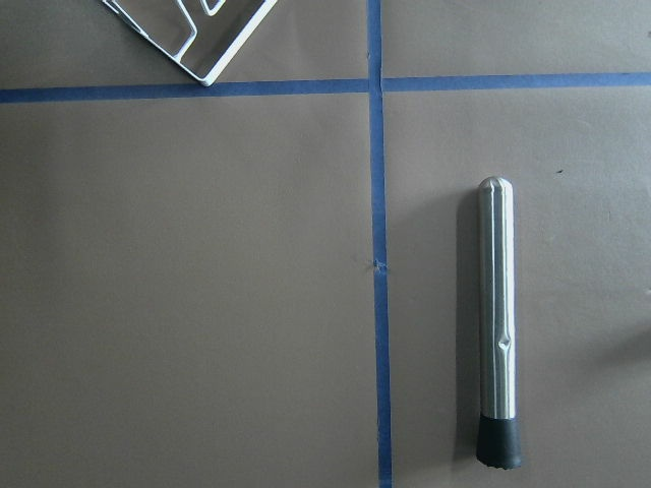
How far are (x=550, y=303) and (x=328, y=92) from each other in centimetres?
23.0

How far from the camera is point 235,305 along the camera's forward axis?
1.158ft

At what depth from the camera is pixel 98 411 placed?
0.354 m

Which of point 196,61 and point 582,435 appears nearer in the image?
point 196,61

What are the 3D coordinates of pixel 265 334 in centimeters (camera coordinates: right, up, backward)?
(-4.5, -6.6, -35.4)

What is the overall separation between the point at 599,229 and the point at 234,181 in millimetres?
276

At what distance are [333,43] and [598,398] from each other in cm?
33.5

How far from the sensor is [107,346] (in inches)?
13.86

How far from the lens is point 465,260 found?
0.355 m

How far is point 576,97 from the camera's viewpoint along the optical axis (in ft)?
1.149

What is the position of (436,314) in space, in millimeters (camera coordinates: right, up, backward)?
(83, -51, -357)

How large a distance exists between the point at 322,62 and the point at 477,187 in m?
0.146

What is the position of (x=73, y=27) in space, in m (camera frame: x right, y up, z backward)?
(-0.182, 0.158, -0.340)

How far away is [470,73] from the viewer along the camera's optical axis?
1.141 feet

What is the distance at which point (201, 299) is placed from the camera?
1.155 ft

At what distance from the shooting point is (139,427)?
35.5 centimetres

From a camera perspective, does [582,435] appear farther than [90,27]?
Yes

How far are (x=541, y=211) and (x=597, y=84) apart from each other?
0.103 metres

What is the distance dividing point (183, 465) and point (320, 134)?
269 mm

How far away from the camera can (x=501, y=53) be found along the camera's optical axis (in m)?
0.348
